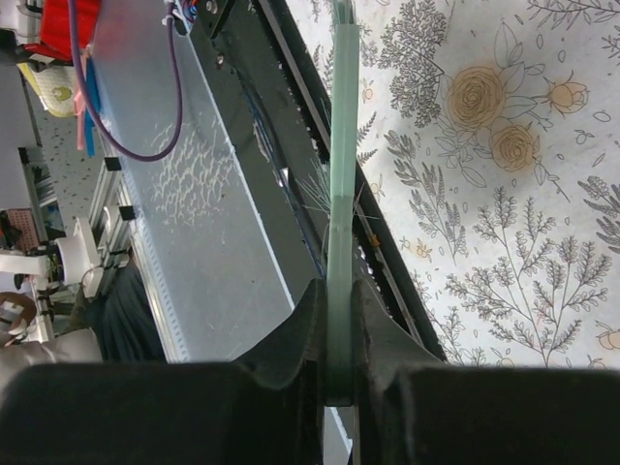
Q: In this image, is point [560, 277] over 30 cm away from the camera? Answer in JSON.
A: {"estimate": false}
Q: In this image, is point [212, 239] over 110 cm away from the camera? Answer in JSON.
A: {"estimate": false}
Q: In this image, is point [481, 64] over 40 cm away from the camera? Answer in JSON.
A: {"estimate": false}
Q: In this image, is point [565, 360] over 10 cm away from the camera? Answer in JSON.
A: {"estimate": true}
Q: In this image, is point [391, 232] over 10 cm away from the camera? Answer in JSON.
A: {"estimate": true}
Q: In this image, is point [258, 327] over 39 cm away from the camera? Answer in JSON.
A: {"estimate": true}
